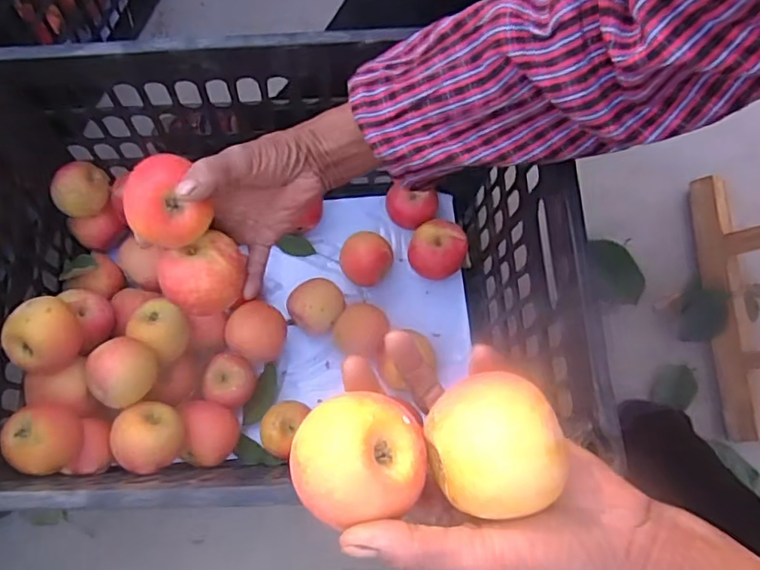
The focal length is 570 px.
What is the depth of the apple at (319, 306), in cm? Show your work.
Edge pixels: (286, 305), (345, 305)
Real size ≈ 6.5 cm
Apparent size = 345 - 286 = 59 px
Depth = focal length × real size / apparent size = 570 × 6.5 / 59 = 62.8 cm
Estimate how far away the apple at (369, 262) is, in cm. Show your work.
Edge pixels: (366, 230), (366, 287)
Real size ≈ 6.2 cm
Apparent size = 287 - 230 = 57 px
Depth = focal length × real size / apparent size = 570 × 6.2 / 57 = 62.0 cm
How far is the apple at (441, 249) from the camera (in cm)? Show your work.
Edge pixels: (437, 218), (437, 280)
Real size ≈ 6.9 cm
Apparent size = 280 - 218 = 62 px
Depth = focal length × real size / apparent size = 570 × 6.9 / 62 = 63.4 cm
